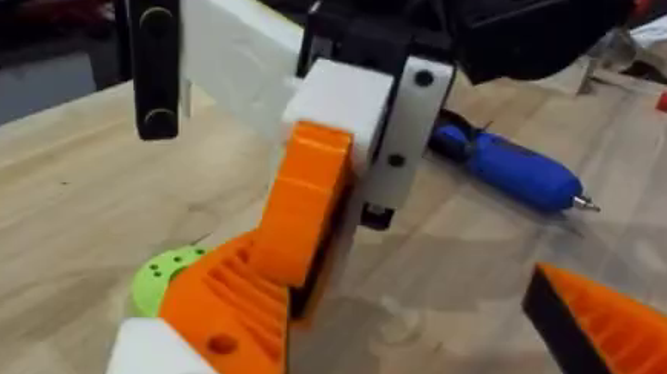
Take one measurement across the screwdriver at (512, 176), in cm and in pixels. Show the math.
Actual span ≈ 4.4 cm
Opposite edges: (505, 192), (526, 149)
Apparent span = √((526 - 505)² + (192 - 149)²) = 48 px
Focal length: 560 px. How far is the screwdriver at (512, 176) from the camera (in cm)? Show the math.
Depth = focal length × actual span / apparent span = 560 × 4.4 / 48 = 51.3 cm
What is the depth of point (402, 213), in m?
0.521
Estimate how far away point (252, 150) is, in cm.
60.8
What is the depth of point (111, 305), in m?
0.407
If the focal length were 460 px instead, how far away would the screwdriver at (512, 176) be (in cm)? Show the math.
Depth = focal length × actual span / apparent span = 460 × 4.4 / 48 = 42.2 cm
